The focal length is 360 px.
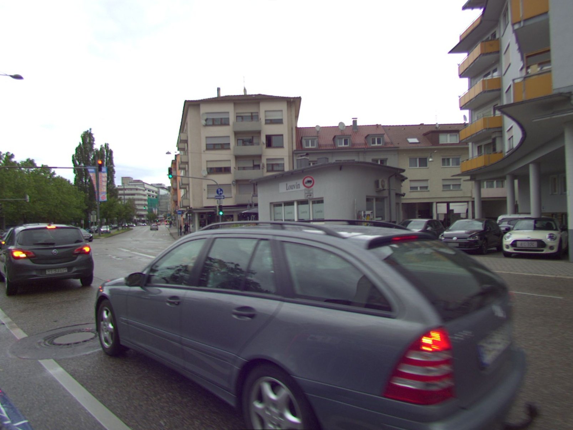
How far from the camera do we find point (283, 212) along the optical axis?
22489mm

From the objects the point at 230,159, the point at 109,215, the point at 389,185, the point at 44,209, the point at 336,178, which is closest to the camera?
the point at 336,178

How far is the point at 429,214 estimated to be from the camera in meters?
48.7

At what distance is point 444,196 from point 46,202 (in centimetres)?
6736

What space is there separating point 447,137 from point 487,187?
782 centimetres

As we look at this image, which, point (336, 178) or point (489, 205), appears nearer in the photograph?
point (336, 178)

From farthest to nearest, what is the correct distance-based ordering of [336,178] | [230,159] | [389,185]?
[230,159] > [389,185] > [336,178]

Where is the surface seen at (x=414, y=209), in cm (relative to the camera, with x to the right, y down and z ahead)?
(1689, -70, 4792)

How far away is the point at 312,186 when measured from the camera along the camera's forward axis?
17.3 m

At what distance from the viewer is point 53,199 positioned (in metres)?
69.0

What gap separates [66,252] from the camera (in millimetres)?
7779

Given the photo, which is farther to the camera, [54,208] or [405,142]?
[54,208]

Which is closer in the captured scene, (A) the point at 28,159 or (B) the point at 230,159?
(B) the point at 230,159

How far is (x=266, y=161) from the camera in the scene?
143 ft

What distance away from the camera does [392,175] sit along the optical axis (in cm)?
2171

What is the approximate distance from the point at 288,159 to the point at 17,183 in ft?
148

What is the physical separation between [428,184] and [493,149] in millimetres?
16144

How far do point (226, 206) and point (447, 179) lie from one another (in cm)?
2720

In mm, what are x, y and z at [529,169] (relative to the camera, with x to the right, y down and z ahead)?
(16130, -2939, 24305)

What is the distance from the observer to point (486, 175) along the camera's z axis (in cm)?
3024

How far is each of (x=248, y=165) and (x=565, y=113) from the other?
35.9m

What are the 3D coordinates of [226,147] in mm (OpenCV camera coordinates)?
(-7410, -8024, 43553)

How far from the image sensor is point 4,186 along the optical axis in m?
50.7
